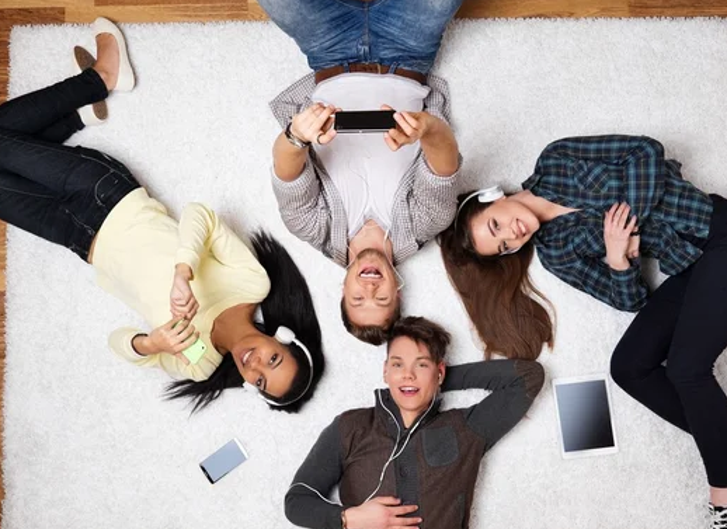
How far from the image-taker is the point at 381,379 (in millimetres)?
2521

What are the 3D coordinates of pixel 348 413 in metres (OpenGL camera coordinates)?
(-0.05, -0.47, -2.44)

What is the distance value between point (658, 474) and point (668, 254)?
2.40ft

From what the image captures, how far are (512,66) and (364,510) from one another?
1.52 meters

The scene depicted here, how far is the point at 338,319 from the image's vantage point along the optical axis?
2.54 metres

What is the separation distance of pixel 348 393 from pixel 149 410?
665mm

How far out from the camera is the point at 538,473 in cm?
248

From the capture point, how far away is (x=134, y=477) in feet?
8.30

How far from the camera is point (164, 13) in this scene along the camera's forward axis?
268 centimetres

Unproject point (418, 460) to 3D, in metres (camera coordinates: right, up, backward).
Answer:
(0.17, -0.60, -2.32)

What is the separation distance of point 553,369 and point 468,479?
18.4 inches

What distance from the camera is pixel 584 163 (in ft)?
7.55

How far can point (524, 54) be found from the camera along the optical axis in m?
2.61

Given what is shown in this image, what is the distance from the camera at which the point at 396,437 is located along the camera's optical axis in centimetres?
234

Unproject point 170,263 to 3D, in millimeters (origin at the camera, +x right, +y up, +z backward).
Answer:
(-584, 4, -2327)

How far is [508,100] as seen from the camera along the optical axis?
260cm

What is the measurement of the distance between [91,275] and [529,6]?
175cm

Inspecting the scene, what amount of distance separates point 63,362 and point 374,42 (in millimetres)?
1467
